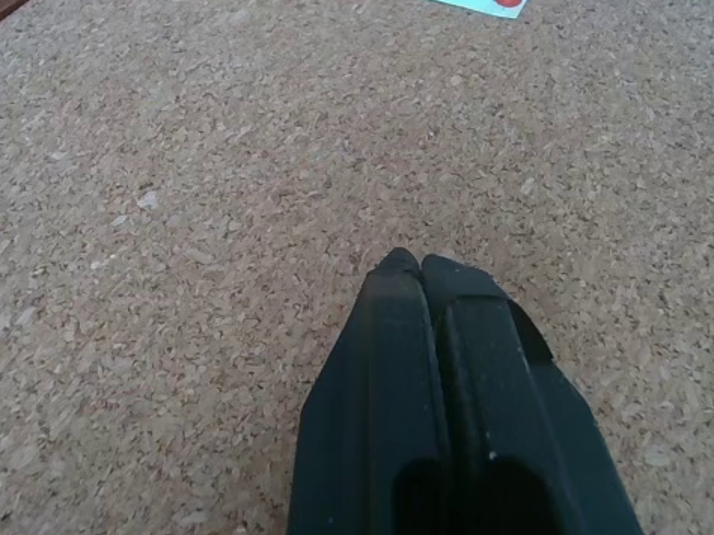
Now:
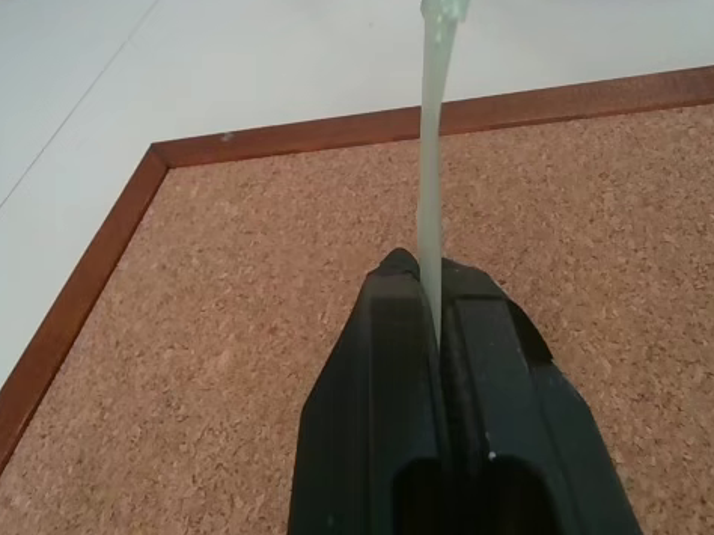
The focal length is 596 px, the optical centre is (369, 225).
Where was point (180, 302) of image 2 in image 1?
out of view
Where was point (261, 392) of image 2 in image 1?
[272, 49]
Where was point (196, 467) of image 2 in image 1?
[183, 90]
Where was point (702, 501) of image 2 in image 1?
out of view
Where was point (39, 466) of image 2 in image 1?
[8, 53]
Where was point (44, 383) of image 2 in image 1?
out of view
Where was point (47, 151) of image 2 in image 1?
out of view
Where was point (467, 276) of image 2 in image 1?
on the gripper
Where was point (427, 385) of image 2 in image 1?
on the gripper
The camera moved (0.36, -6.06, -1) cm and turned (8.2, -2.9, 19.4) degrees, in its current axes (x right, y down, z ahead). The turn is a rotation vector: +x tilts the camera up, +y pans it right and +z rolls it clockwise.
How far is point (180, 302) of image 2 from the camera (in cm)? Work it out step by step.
In image 1: out of view, so can't triangulate
Depth ≈ 20.0 cm
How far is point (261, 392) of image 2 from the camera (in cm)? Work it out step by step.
In image 1: (272, 49)
Lens distortion: small
With the camera's turn undone = (272, 49) rotated by (-8.2, 2.9, -19.4) degrees = (267, 173)
Parallax in y = 173 − 392 = -219 px
Pixels from centre = 173 − 225 = -52 px
Depth = (focal length × move down − pixels from centre × move ahead) ÷ parallax = (596 × (-6.06) − (-52) × (-1)) ÷ (-219) = (-3611.76 − 52) ÷ (-219) = -3663.76 ÷ (-219) = 16.7 cm
